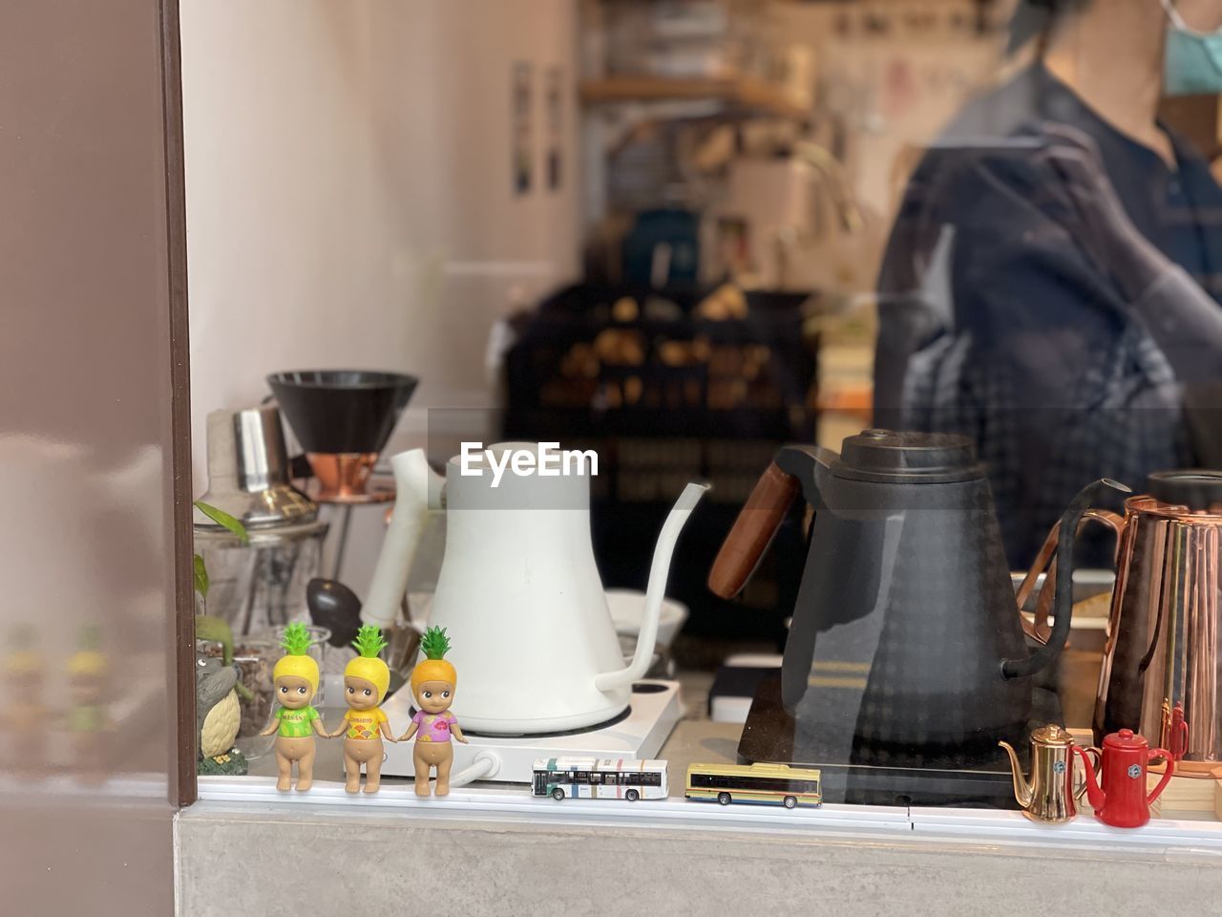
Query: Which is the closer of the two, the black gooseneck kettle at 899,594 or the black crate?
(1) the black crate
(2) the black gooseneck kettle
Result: (2) the black gooseneck kettle
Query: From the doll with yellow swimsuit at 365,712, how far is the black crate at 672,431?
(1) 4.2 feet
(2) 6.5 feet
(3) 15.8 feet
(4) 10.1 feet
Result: (1) 4.2 feet
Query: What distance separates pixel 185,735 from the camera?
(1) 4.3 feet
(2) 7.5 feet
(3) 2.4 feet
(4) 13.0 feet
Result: (1) 4.3 feet
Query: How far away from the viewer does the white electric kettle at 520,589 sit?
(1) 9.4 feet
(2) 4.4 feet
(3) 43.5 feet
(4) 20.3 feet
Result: (2) 4.4 feet
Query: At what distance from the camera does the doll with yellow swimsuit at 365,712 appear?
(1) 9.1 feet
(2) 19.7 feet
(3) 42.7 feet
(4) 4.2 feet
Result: (4) 4.2 feet
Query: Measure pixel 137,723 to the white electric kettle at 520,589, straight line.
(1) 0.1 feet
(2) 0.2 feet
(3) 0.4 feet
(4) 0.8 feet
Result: (4) 0.8 feet
